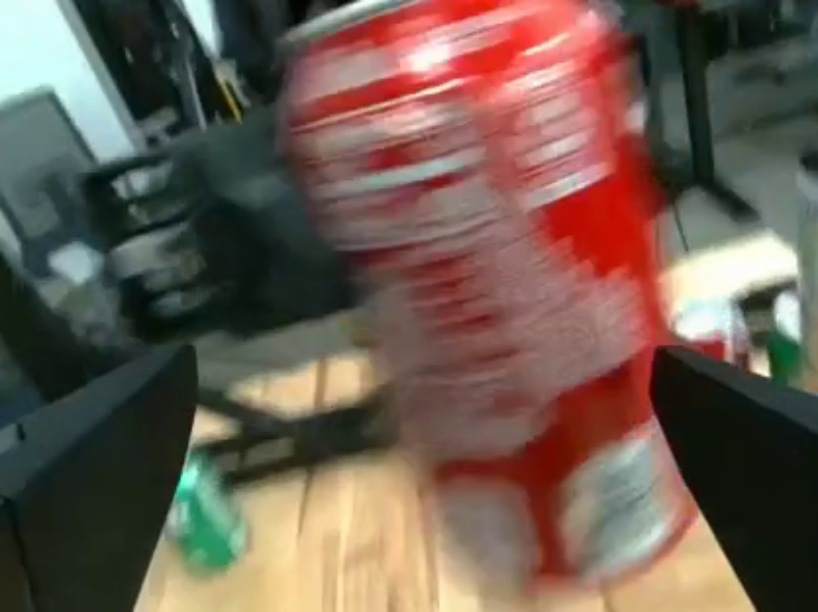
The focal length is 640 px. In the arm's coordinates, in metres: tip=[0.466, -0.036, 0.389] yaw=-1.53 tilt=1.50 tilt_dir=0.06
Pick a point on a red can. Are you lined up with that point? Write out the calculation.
Red can: at (471, 167)
Spot straight below the gripper: (478, 476)
Gap right in the picture: about 0.014 m
Gap up in the picture: about 0.012 m
Picture right, in the arm's axes = (cos(yaw), sin(yaw)) = (cos(-1.53), sin(-1.53)) = (0.041, -0.999)
Picture up, in the arm's axes = (-sin(yaw), cos(yaw)) = (0.999, 0.041)
Move = gap right * picture right + gap up * picture up = 0.014 * (0.041, -0.999) + 0.012 * (0.999, 0.041) = (0.013, -0.013) m
New position = tip + move = (0.466, -0.036) + (0.013, -0.013) = (0.479, -0.049) m
Length of the move = sqrt(0.013^2 + (-0.013)^2) = 0.018 m
Lined up (within 0.02 m)? 0.018 < 0.02, so yes
